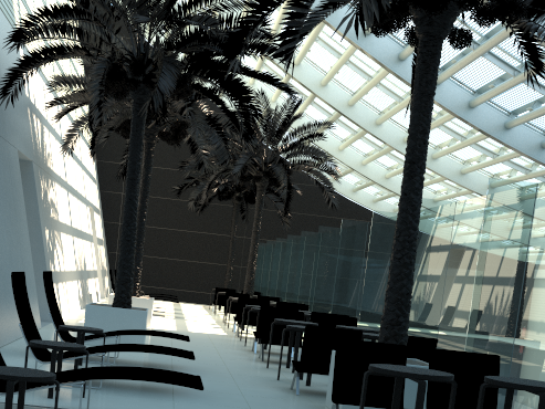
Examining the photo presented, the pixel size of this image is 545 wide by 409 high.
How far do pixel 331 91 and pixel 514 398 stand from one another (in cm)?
1957

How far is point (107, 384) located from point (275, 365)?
5.28 metres

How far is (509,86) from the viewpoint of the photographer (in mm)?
20457

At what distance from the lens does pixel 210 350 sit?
666 inches

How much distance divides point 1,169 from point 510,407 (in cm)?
1008

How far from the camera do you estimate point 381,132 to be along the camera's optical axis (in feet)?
94.8

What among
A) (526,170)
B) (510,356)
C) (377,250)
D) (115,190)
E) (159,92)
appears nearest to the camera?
(510,356)

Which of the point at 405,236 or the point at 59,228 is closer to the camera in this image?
the point at 405,236

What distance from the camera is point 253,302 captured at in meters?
22.3

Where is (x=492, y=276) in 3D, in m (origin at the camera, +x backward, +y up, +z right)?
(-10.26, -0.77, 2.29)

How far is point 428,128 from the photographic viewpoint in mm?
10838

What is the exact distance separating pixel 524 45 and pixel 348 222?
6839 mm

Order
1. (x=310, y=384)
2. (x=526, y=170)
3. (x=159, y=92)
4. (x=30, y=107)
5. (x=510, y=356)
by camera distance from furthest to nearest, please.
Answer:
(x=526, y=170) > (x=30, y=107) > (x=159, y=92) > (x=310, y=384) > (x=510, y=356)

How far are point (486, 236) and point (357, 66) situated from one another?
52.8ft

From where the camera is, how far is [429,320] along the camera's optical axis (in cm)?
1305

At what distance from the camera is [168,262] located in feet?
133

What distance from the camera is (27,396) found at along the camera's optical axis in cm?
901

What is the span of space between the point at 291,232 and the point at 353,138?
9630 mm

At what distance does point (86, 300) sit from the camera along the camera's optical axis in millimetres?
27895

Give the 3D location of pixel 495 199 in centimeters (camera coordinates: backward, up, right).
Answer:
(-1031, 2, 229)

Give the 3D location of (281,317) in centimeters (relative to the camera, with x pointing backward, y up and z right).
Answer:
(-1661, -194, 16)

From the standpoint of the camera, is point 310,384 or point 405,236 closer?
point 405,236

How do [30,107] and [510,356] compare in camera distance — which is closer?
[510,356]
